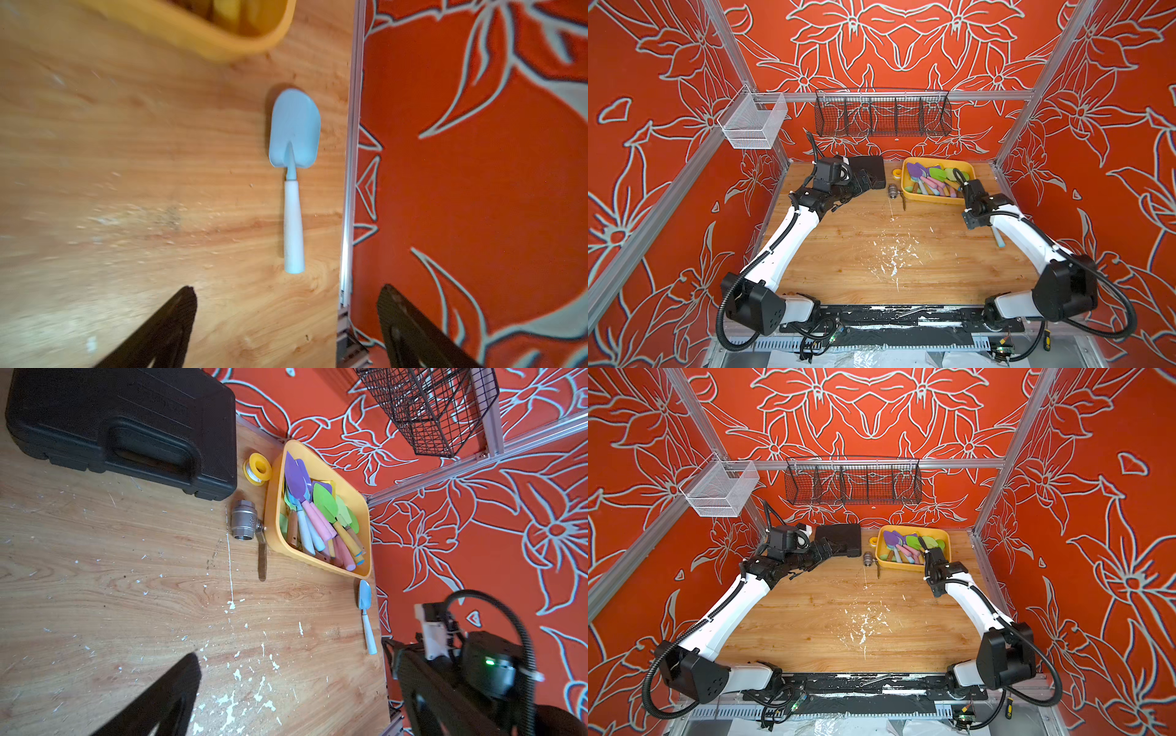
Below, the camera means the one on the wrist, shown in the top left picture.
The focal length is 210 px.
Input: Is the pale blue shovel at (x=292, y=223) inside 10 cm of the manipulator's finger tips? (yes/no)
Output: No.
